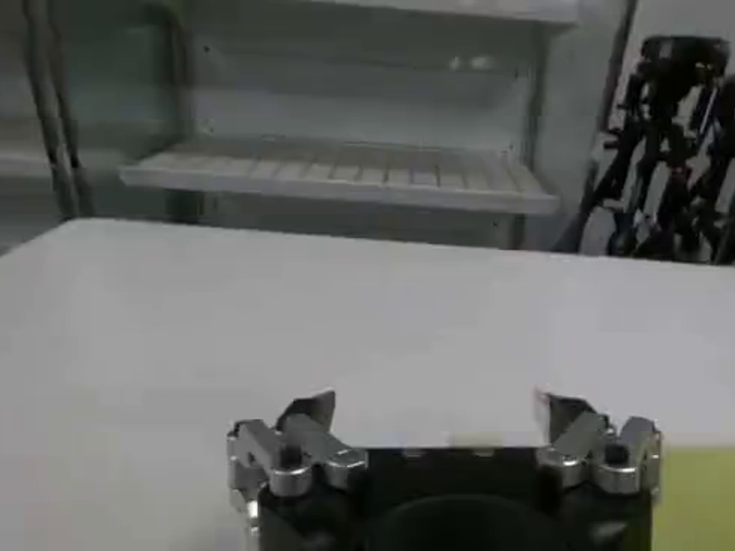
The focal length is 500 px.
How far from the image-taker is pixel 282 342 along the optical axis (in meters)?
0.386

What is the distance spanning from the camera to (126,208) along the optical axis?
3.630 feet

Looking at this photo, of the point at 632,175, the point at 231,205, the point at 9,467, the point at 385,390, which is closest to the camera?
the point at 9,467

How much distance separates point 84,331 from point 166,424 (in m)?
0.134

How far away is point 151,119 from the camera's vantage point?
47.55 inches

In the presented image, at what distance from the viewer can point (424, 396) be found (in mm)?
332

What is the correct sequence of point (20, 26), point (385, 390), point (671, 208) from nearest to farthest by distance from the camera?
point (385, 390)
point (20, 26)
point (671, 208)

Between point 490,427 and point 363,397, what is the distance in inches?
3.35

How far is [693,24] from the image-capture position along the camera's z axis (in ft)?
4.431

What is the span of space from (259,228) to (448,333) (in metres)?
1.094

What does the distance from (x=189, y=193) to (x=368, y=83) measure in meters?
0.564

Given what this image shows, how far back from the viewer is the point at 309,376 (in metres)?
0.349

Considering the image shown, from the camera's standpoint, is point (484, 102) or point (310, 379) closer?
point (310, 379)

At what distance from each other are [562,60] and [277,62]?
0.694 meters

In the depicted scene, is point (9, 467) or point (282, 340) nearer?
point (9, 467)

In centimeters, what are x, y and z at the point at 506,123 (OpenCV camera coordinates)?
(37.3, -40.5, 129.4)

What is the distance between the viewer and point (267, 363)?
1.182ft

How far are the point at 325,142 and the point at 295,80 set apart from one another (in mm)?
175

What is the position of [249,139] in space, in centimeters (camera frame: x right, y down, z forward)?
(-29.9, -34.6, 129.7)

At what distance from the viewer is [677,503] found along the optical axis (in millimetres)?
254

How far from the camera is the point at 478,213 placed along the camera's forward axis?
1.348 m

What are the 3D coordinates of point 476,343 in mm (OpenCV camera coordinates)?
(89, 55, 393)

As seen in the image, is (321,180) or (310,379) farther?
(321,180)
